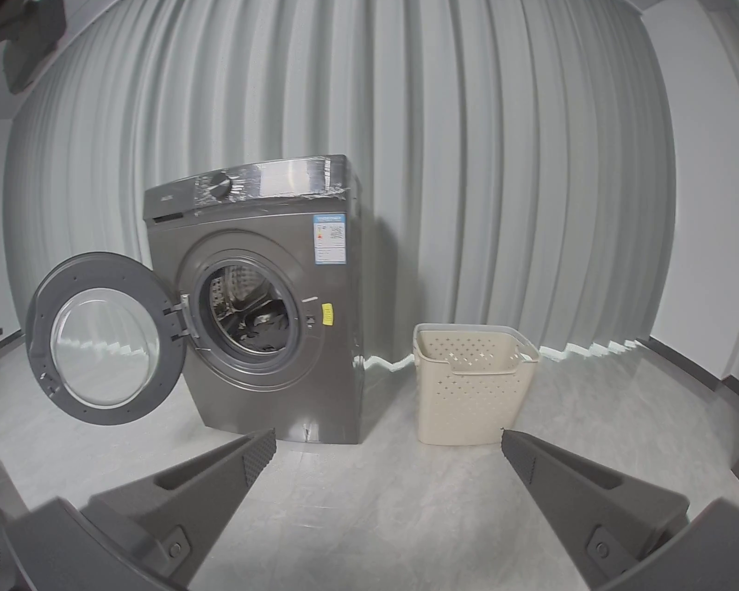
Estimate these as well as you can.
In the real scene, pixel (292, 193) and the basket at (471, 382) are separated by 66cm, point to point.
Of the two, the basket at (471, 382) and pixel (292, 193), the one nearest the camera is pixel (292, 193).
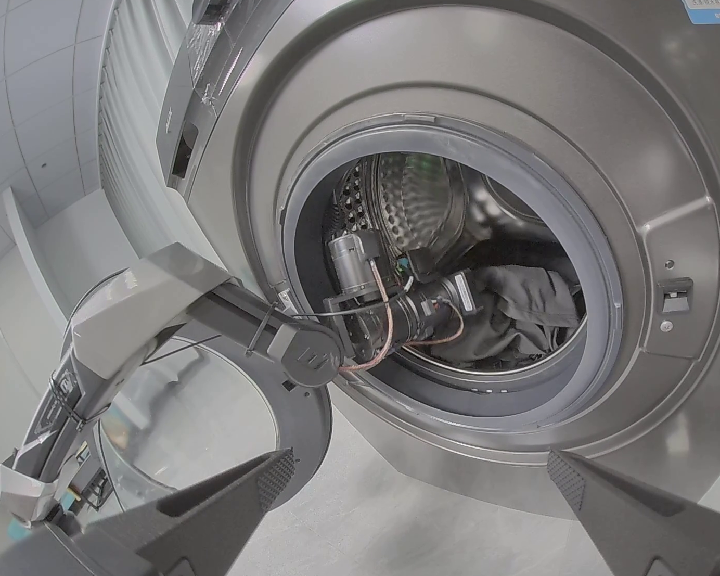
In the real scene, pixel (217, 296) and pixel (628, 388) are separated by 33cm, point to point.
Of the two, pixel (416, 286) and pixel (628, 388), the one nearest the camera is pixel (628, 388).
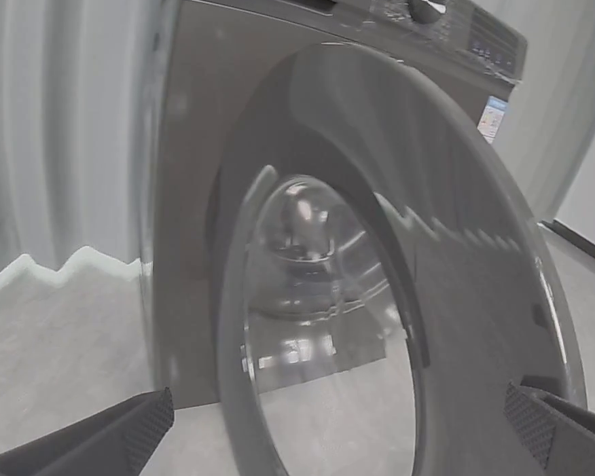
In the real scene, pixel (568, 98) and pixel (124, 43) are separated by 214cm, point to point.
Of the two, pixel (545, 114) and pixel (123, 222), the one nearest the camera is pixel (123, 222).
